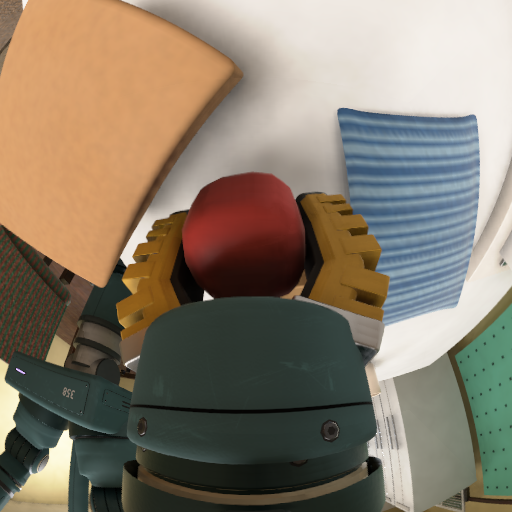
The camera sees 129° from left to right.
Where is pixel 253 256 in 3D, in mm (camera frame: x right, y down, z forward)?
(-1, 0, 74)

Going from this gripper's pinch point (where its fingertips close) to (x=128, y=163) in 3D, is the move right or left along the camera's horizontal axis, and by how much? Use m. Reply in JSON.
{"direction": "left", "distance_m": 0.042}

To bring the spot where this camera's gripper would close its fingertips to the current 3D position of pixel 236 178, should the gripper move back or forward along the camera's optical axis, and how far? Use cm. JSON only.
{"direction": "back", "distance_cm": 2.8}

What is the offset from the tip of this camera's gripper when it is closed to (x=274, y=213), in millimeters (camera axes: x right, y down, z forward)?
(9, -3, -44)

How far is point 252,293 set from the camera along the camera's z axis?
0.281ft

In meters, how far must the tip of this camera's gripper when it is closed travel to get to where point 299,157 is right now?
0.08

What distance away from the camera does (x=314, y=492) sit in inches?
0.89

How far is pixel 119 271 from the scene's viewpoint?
1.890 feet

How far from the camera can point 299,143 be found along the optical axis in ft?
0.49

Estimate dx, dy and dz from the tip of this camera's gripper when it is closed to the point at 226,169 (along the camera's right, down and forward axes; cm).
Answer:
(-1.9, -5.4, 4.4)

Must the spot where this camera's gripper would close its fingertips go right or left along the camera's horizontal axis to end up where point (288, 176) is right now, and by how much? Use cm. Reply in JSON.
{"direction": "right", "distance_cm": 2.8}

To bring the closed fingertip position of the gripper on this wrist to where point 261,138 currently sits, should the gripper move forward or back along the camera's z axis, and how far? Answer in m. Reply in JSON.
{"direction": "forward", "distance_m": 0.028}

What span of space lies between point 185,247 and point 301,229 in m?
0.04

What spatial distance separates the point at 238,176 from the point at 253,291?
48 mm

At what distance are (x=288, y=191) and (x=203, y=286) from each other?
5.2cm

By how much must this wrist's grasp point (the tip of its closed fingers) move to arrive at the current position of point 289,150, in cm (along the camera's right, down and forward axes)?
(2.8, -6.6, 3.5)

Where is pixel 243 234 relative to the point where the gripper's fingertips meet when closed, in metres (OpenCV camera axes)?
(-0.001, 0.005, -0.045)

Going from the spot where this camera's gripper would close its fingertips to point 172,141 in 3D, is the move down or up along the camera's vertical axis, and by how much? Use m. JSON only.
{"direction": "up", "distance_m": 0.026}

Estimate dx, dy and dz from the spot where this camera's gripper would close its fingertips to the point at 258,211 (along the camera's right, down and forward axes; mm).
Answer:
(4, -3, -44)

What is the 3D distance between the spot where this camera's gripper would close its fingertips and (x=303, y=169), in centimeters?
8.1
